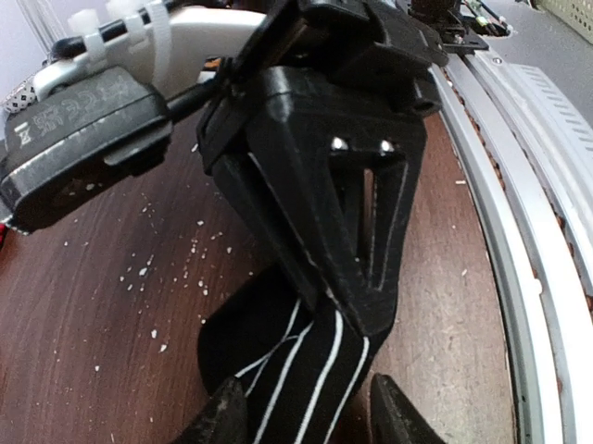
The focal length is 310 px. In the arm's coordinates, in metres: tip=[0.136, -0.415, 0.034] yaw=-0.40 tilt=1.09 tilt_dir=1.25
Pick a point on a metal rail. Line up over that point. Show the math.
Metal rail: at (519, 277)
Going straight down, the gripper lands at: (307, 390)
Error right in the image ≈ 0.100 m
Error up in the image ≈ 0.044 m
Image right, in the arm's axes = (cos(yaw), sin(yaw)) = (cos(-0.40), sin(-0.40)) = (0.921, -0.389)
Image up, in the arm's axes = (-sin(yaw), cos(yaw)) = (0.389, 0.921)
Move = error right · image right + error up · image up = 0.100 · (0.921, -0.389) + 0.044 · (0.389, 0.921) = (0.109, 0.002) m
New position = tip + move = (0.136, -0.415) + (0.109, 0.002) = (0.245, -0.413) m
Length of the move = √(0.109² + 0.002²) = 0.109 m
Lined up to begin with (within 0.02 m)? 0.109 ≥ 0.02, so no
